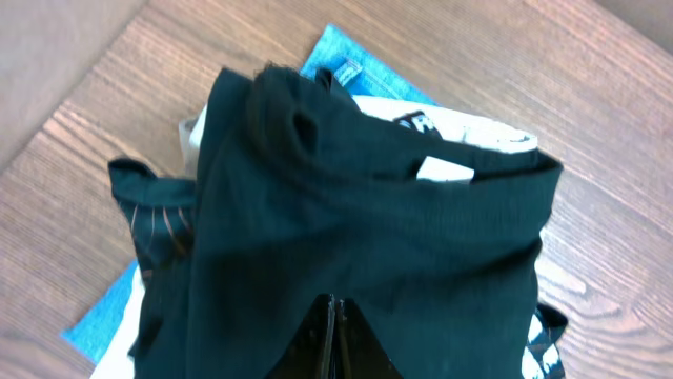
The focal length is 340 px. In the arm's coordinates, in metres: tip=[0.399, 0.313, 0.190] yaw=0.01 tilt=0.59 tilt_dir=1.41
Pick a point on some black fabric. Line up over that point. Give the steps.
Black fabric: at (321, 221)
Where the gripper would land: (309, 259)
Offset right in the picture ≈ 0.004 m
Offset up in the picture ≈ 0.029 m
Picture right, in the arm's axes = (cos(yaw), sin(yaw)) = (cos(0.01), sin(0.01)) = (1.000, 0.010)
Picture up, in the arm's axes = (-sin(yaw), cos(yaw)) = (-0.010, 1.000)
Move = offset right * picture right + offset up * picture up = 0.004 * (1.000, 0.010) + 0.029 * (-0.010, 1.000) = (0.004, 0.029) m
Target = tip + move = (0.399, 0.313) + (0.004, 0.029) = (0.403, 0.342) m
Distance to move = sqrt(0.004^2 + 0.029^2) = 0.029 m
Lined up to begin with (within 0.02 m)? 0.029 >= 0.02, so no
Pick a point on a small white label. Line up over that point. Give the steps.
Small white label: at (437, 170)
Where the gripper would land: (309, 259)
Offset right in the picture ≈ 0.078 m
Offset up in the picture ≈ 0.063 m
Picture right, in the arm's axes = (cos(yaw), sin(yaw)) = (cos(0.01), sin(0.01)) = (1.000, 0.010)
Picture up, in the arm's axes = (-sin(yaw), cos(yaw)) = (-0.010, 1.000)
Move = offset right * picture right + offset up * picture up = 0.078 * (1.000, 0.010) + 0.063 * (-0.010, 1.000) = (0.077, 0.064) m
Target = tip + move = (0.399, 0.313) + (0.077, 0.064) = (0.476, 0.377) m
Distance to move = sqrt(0.077^2 + 0.064^2) = 0.100 m
Lined up to begin with (within 0.02 m)? 0.100 >= 0.02, so no
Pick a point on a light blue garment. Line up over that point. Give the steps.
Light blue garment: at (365, 77)
Where the gripper would land: (309, 259)
Offset right in the picture ≈ 0.040 m
Offset up in the picture ≈ 0.146 m
Picture right, in the arm's axes = (cos(yaw), sin(yaw)) = (cos(0.01), sin(0.01)) = (1.000, 0.010)
Picture up, in the arm's axes = (-sin(yaw), cos(yaw)) = (-0.010, 1.000)
Move = offset right * picture right + offset up * picture up = 0.040 * (1.000, 0.010) + 0.146 * (-0.010, 1.000) = (0.039, 0.146) m
Target = tip + move = (0.399, 0.313) + (0.039, 0.146) = (0.438, 0.459) m
Distance to move = sqrt(0.039^2 + 0.146^2) = 0.151 m
Lined up to begin with (within 0.02 m)? 0.151 >= 0.02, so no
